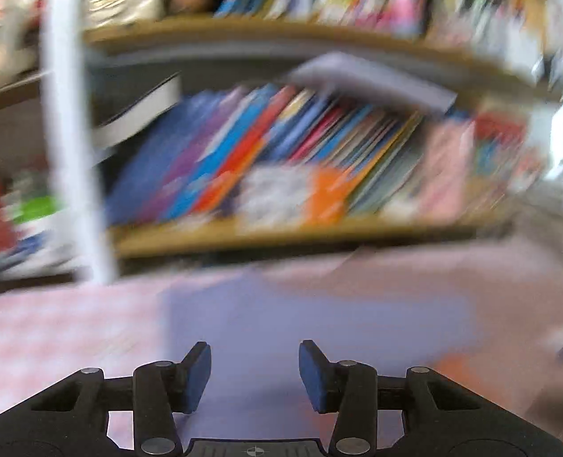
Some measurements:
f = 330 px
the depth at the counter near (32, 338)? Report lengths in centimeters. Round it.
27 cm

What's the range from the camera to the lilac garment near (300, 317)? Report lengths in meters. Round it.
0.33 m

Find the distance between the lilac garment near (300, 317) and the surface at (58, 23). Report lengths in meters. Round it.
0.44 m

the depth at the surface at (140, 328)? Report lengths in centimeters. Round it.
31 cm

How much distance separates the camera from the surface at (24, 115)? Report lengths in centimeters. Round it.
53 cm

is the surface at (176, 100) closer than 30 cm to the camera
no

